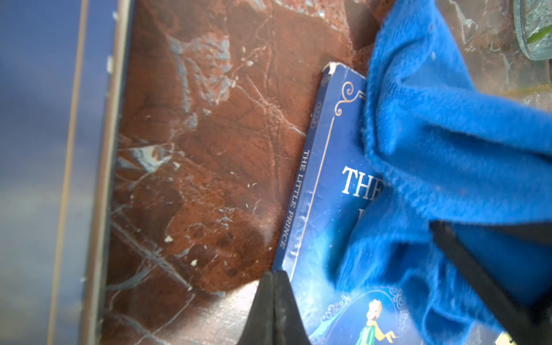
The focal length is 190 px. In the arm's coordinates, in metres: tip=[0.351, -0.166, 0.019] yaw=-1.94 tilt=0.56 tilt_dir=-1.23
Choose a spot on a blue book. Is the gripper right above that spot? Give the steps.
Blue book: pixel (338, 183)
Spot straight below the gripper: (267, 268)
Offset right in the picture ~ 0.037 m
Offset up in the picture ~ 0.042 m
Picture right, in the arm's axes = (cos(yaw), sin(yaw)) = (cos(-1.94), sin(-1.94)) = (-0.361, -0.933)
Picture up, in the arm's axes = (-sin(yaw), cos(yaw)) = (0.933, -0.361)
Move = offset right * picture right + offset up * picture up = 0.037 * (-0.361, -0.933) + 0.042 * (0.933, -0.361) = (0.026, -0.050) m
Goal = tip + move = (0.351, -0.166) + (0.026, -0.050) = (0.377, -0.216) m
Length of the move = sqrt(0.026**2 + (-0.050)**2) = 0.056 m
Lined up (within 0.02 m)? 0.056 >= 0.02, so no
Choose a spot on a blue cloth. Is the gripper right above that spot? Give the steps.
Blue cloth: pixel (458, 147)
Spot straight below the gripper: (267, 268)
Offset right in the picture ~ 0.092 m
Offset up in the picture ~ 0.060 m
Picture right, in the arm's axes = (cos(yaw), sin(yaw)) = (cos(-1.94), sin(-1.94)) = (-0.361, -0.933)
Picture up, in the arm's axes = (-sin(yaw), cos(yaw)) = (0.933, -0.361)
Move = offset right * picture right + offset up * picture up = 0.092 * (-0.361, -0.933) + 0.060 * (0.933, -0.361) = (0.023, -0.107) m
Goal = tip + move = (0.351, -0.166) + (0.023, -0.107) = (0.374, -0.273) m
Length of the move = sqrt(0.023**2 + (-0.107)**2) = 0.109 m
Lined up (within 0.02 m)? 0.109 >= 0.02, so no
